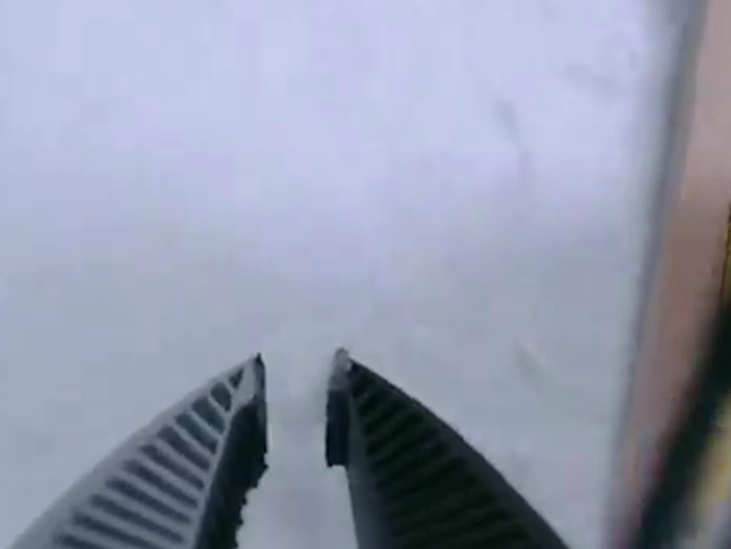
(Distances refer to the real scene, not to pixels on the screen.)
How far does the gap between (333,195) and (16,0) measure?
78mm

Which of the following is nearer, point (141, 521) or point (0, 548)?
point (141, 521)

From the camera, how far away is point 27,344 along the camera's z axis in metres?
0.155

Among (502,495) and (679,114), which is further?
(679,114)

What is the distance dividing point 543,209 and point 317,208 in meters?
0.044

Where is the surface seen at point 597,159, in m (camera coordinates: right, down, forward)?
(0.043, -0.022, 0.135)

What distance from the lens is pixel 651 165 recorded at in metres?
0.134

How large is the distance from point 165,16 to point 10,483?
10.8cm

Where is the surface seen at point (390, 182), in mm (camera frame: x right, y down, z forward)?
(5, -18, 141)

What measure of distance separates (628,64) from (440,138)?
0.036 metres

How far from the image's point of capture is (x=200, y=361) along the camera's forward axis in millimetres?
151

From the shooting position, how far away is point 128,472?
94 millimetres

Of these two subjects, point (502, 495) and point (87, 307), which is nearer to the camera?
point (502, 495)

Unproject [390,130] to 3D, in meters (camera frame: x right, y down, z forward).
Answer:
(0.005, -0.028, 0.140)

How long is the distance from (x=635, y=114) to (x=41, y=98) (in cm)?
11.9

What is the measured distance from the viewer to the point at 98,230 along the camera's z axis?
15.0cm

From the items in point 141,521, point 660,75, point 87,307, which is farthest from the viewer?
point 87,307

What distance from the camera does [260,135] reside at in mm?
143

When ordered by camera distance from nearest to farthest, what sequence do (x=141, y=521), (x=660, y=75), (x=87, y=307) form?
(x=141, y=521) → (x=660, y=75) → (x=87, y=307)

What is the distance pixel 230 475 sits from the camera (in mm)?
98

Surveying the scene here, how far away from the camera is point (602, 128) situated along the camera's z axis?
0.134 metres

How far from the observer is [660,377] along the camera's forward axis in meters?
0.139
